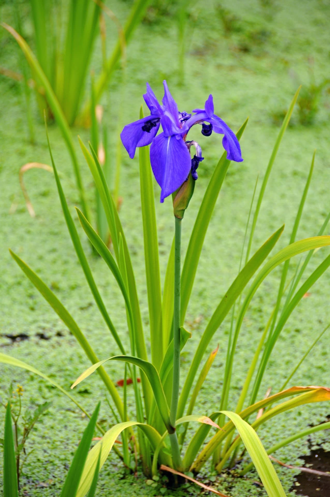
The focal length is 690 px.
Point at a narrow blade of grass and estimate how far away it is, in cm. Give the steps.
Position in the image: (83, 256)
Endpoints: (48, 133), (121, 352)
Apparent span = sqrt((121 - 48)**2 + (352 - 133)**2) = 231 px
True span ~ 26.2 cm
Distance = focal length * true span / apparent span = 690 * 26.2 / 231 = 78.3 cm
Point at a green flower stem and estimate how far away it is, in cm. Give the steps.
Position in the image: (175, 344)
Endpoints: (175, 467), (177, 219)
Apparent span = sqrt((177 - 175)**2 + (467 - 219)**2) = 248 px
True span ~ 25.7 cm
Distance = focal length * true span / apparent span = 690 * 25.7 / 248 = 71.5 cm
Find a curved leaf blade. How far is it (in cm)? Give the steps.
Position in the image: (203, 226)
Endpoints: (180, 323), (247, 119)
Apparent span = sqrt((247 - 180)**2 + (323 - 119)**2) = 215 px
True span ~ 23.2 cm
Distance = focal length * true span / apparent span = 690 * 23.2 / 215 = 74.5 cm
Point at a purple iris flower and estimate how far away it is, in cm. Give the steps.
Position in the image: (174, 139)
Endpoints: (120, 136), (238, 144)
Apparent span = sqrt((238 - 120)**2 + (144 - 136)**2) = 118 px
True span ~ 10.7 cm
Distance = focal length * true span / apparent span = 690 * 10.7 / 118 = 62.6 cm
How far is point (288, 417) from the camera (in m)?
0.955
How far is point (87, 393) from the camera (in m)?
1.019
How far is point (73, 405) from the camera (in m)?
0.993
